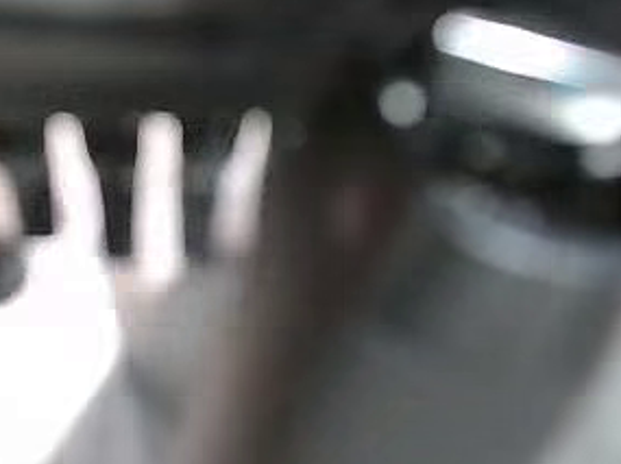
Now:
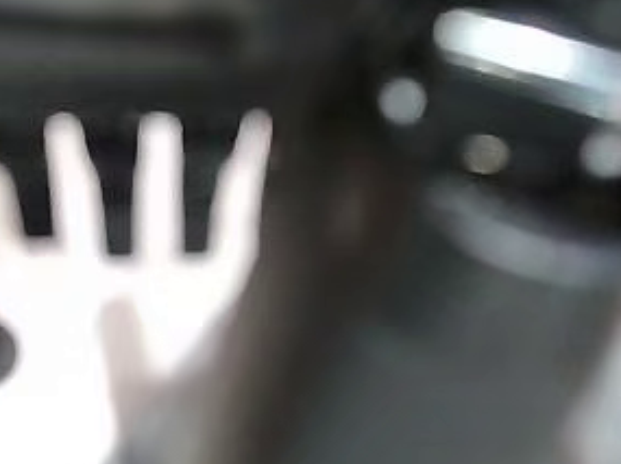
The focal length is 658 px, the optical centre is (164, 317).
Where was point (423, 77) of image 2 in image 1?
on the gripper
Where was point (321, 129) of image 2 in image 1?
on the gripper
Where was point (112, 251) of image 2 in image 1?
on the gripper
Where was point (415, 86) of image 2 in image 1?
on the gripper
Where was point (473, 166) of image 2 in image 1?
on the gripper
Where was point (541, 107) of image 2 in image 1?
on the gripper
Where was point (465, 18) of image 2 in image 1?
on the gripper
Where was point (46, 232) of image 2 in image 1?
on the gripper
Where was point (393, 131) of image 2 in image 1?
on the gripper
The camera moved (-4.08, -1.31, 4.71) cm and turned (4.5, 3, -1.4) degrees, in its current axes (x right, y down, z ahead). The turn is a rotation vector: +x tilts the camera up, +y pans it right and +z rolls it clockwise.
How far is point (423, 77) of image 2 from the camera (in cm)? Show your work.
Match in image 1: it moves with the camera, so can't triangulate
Depth by eye: about 5.1 cm
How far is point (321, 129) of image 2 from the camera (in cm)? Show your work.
Match in image 1: it moves with the camera, so can't triangulate
Depth by eye: about 5.6 cm
